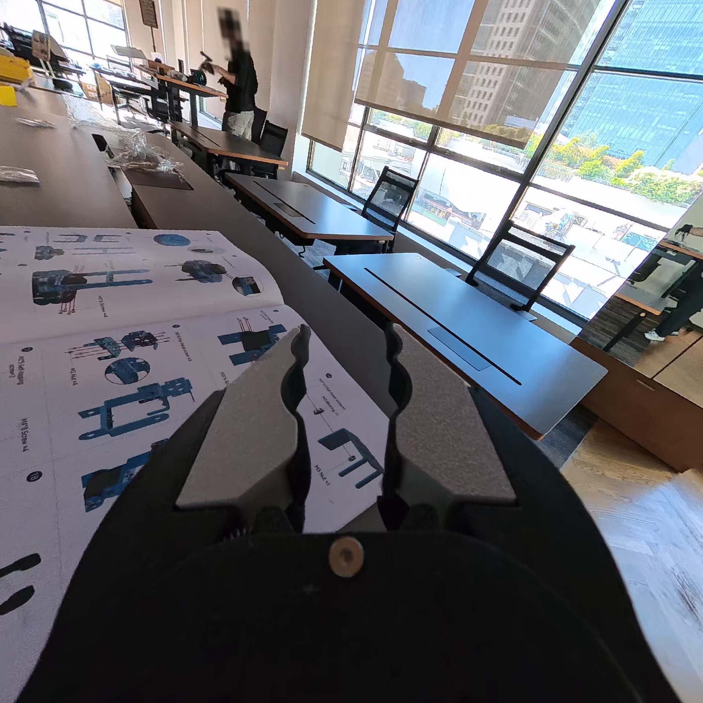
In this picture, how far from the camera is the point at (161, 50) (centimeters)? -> roughly 495.3cm
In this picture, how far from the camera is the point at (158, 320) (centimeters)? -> roughly 24.6cm
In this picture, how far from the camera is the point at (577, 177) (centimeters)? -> roughly 245.1cm
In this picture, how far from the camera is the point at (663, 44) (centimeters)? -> roughly 196.3cm
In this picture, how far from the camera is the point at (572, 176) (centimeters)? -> roughly 247.9cm
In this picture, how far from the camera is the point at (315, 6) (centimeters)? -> roughly 390.4cm
